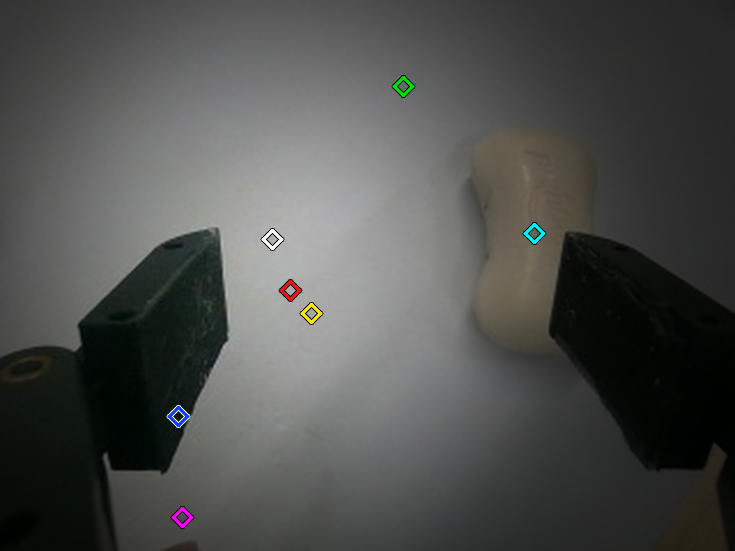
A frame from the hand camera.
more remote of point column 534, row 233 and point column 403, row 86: Point column 403, row 86
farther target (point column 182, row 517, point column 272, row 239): Point column 272, row 239
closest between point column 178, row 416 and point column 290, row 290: Point column 178, row 416
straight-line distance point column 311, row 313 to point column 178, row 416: 113 mm
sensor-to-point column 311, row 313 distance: 195 mm
